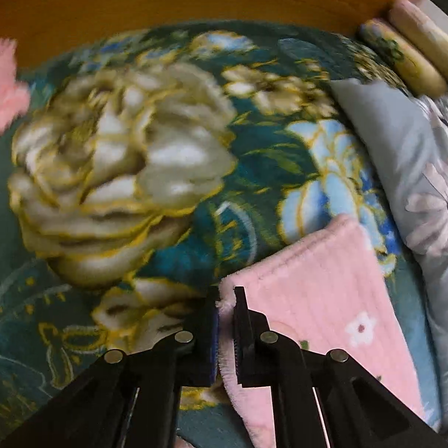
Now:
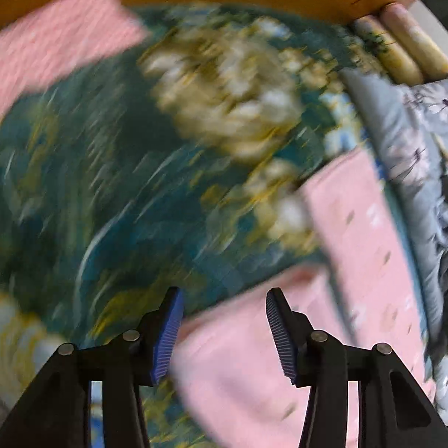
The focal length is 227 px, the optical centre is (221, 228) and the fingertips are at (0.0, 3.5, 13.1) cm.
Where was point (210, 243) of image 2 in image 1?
[51, 380]
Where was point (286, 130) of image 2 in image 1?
[191, 207]
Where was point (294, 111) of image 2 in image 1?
[213, 170]
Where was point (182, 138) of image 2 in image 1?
[27, 248]
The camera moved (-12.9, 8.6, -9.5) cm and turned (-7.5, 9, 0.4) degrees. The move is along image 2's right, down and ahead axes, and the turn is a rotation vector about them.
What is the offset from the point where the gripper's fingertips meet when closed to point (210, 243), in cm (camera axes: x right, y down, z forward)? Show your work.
In image 1: (51, 380)
Lens distortion: too large to triangulate
Depth by eye ~ 18.7 cm
Right of the camera = (x - centre x) * depth / focal length = (210 - 221) * 18.7 / 227 = -0.9 cm
Down from the camera = (y - centre y) * depth / focal length = (243 - 228) * 18.7 / 227 = 1.2 cm
From the fingertips = (right, down, depth) - fingertips = (-0.9, 1.2, 18.7) - (0.0, 3.5, 13.1) = (-0.9, -2.3, 5.6) cm
Is that point where the fingertips would close? no
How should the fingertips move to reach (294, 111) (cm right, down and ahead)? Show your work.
In image 1: (213, 170)
Lens distortion: too large to triangulate
Depth by eye ~ 26.1 cm
Right of the camera ~ 9.7 cm
Down from the camera ~ -15.5 cm
From the fingertips = (right, down, depth) - fingertips = (9.7, -15.5, 26.1) - (0.0, 3.5, 13.1) = (9.7, -19.0, 13.0) cm
Is that point where the fingertips would close? no
